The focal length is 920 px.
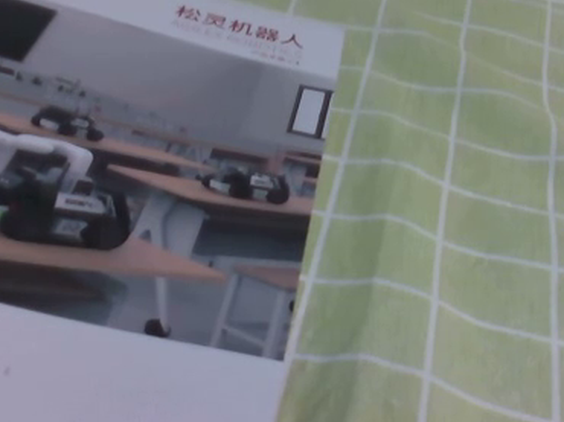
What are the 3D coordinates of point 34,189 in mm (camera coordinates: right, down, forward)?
(-93, -8, 361)

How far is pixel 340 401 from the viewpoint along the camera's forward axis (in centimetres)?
30.5

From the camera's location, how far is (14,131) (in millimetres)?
385

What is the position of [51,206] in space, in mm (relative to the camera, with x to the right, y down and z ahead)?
(-86, -1, 355)

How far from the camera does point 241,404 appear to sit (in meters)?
0.300

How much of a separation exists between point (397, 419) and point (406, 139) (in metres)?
0.170

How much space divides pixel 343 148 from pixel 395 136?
0.098 feet

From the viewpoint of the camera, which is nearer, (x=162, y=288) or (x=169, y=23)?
(x=162, y=288)

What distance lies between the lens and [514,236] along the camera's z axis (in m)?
0.392

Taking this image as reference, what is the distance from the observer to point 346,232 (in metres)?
0.376

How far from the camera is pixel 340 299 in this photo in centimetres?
34.4

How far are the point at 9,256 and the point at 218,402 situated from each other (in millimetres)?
93

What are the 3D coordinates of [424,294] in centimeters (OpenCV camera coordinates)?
(5.5, 3.2, 35.2)

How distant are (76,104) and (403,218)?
0.486 ft

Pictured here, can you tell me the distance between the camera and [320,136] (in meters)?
0.425

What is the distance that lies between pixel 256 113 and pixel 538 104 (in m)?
0.156

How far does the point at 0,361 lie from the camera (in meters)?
0.297

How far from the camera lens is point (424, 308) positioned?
1.134 feet

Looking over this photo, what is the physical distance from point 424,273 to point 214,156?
0.105 m
